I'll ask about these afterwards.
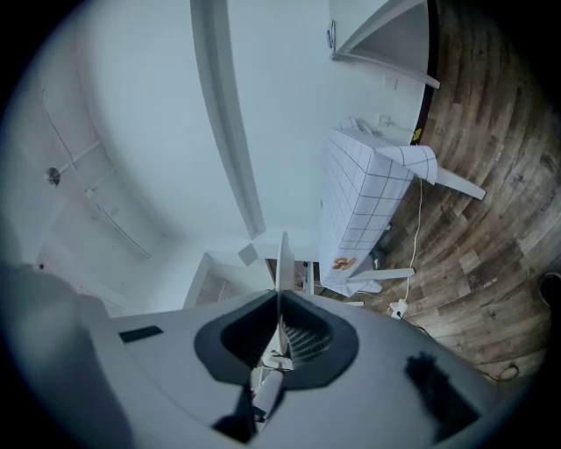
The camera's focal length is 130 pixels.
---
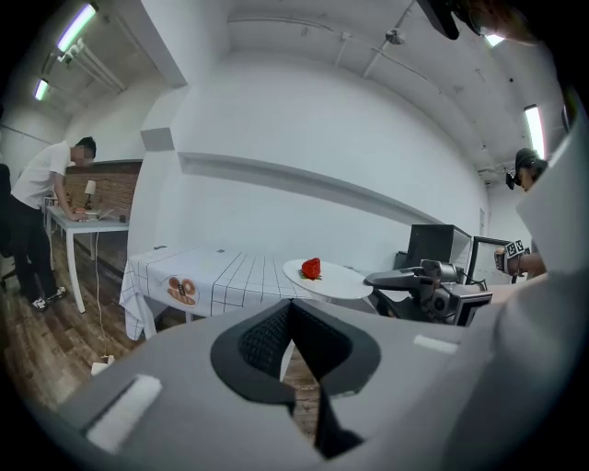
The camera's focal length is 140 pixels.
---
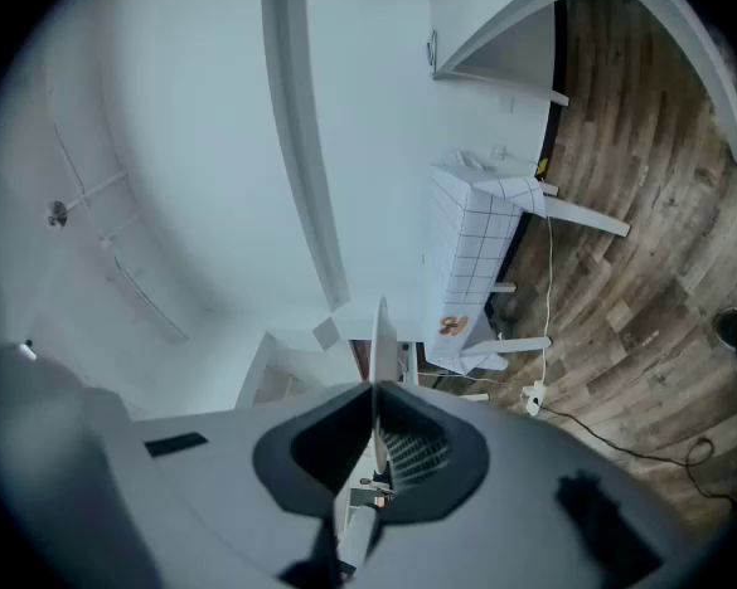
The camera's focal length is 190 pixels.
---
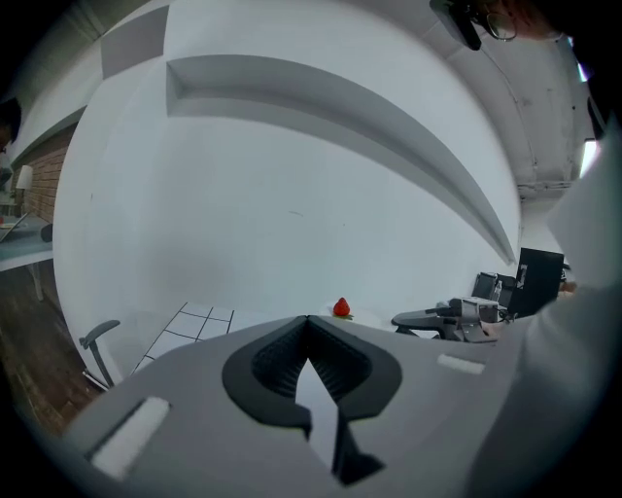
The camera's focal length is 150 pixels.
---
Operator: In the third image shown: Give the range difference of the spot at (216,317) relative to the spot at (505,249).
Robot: By about 118.3 centimeters.
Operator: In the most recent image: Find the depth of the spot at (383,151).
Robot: It's about 46.2 centimeters away.
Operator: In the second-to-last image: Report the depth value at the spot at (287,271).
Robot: 118.3 centimeters or so.
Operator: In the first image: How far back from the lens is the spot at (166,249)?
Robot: Roughly 140.7 centimeters from the viewpoint.
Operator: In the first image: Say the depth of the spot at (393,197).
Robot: The spot at (393,197) sits about 28.1 centimeters away.
